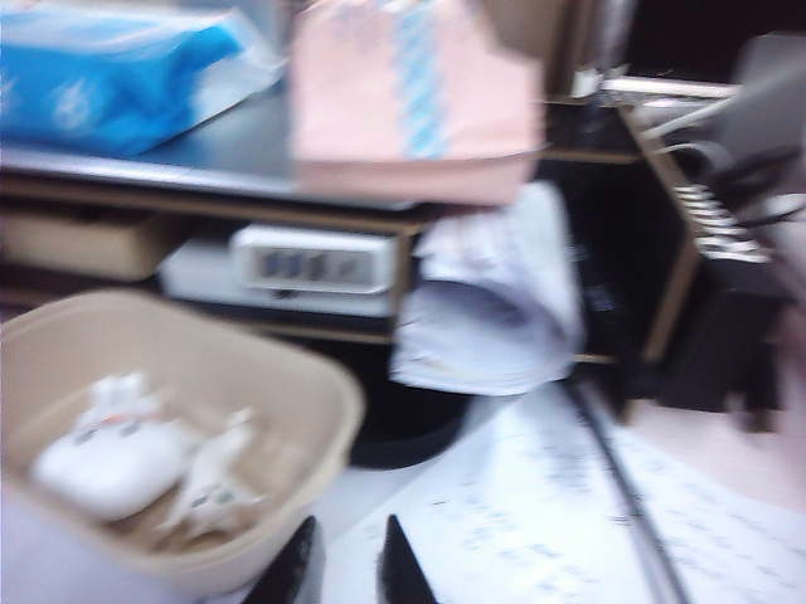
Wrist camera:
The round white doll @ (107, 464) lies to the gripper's left.
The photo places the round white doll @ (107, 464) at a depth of 23.4 centimetres.
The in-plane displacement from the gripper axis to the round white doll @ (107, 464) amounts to 11.6 centimetres left and 9.8 centimetres down.
